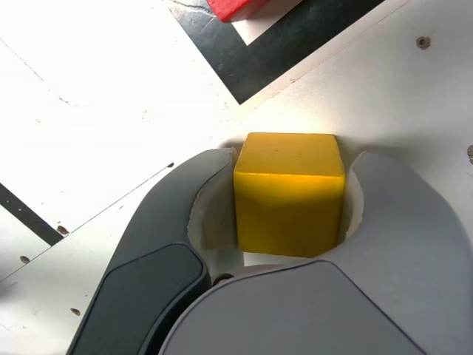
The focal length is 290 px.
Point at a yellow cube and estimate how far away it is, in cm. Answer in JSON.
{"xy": [288, 175], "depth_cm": 10.3}
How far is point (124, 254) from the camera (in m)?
0.075
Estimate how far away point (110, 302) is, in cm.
6.3
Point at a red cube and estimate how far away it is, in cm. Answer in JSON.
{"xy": [227, 15], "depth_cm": 8.1}
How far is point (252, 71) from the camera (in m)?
0.126
